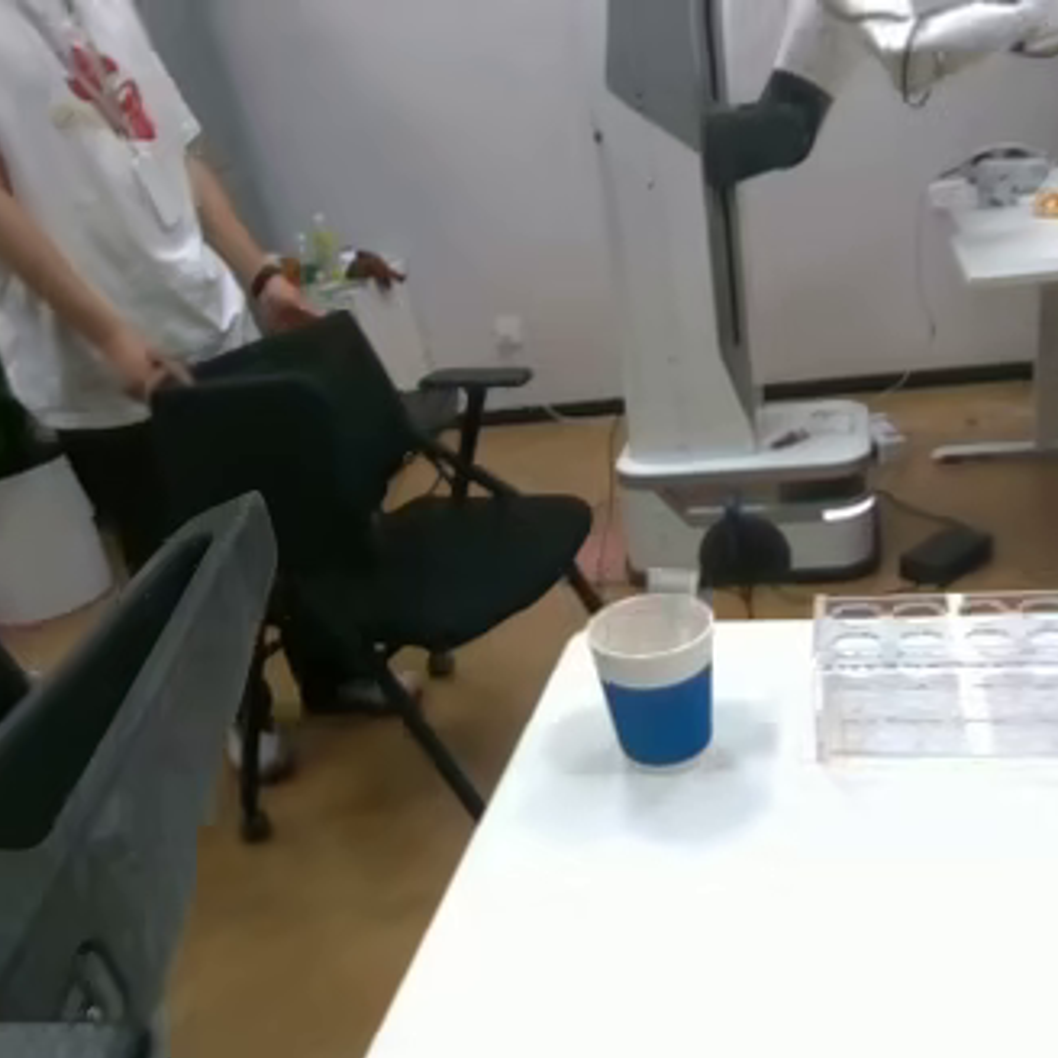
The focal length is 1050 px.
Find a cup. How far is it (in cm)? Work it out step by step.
Position in the image: (649, 633)
Opposite edges: (649, 595), (649, 766)
Apparent size = 766 − 595 = 171 px
True size ≈ 10.7 cm
Depth = focal length × true size ÷ apparent size = 1050 × 10.7 ÷ 171 = 65.7 cm
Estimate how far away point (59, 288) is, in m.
1.589
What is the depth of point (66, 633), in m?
2.799
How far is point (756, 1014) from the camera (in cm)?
48.0
